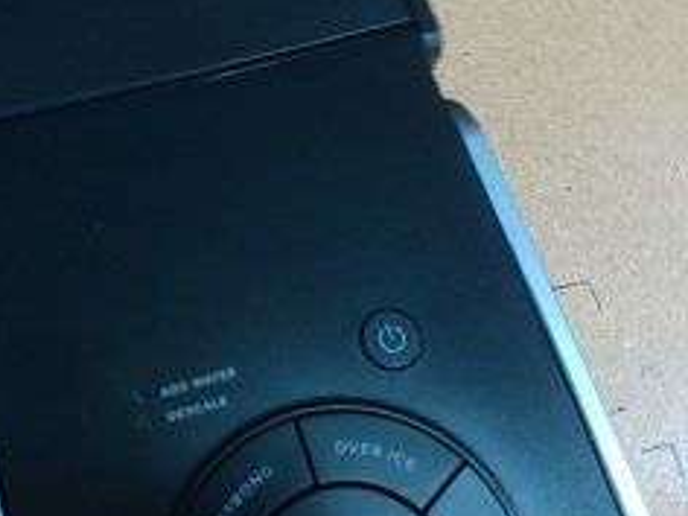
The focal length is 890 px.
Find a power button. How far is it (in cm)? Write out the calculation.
Location: (392, 336)
Opposite edges: (362, 339), (421, 339)
Size in pixels = 421 − 362 = 59 px
Physical size ≈ 1.1 cm
Distance from the camera = focal length × physical size / size in pixels = 890 × 1.1 / 59 = 16.6 cm
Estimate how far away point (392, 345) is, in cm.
17.2
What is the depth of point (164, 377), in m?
0.166
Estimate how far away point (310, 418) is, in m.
0.166
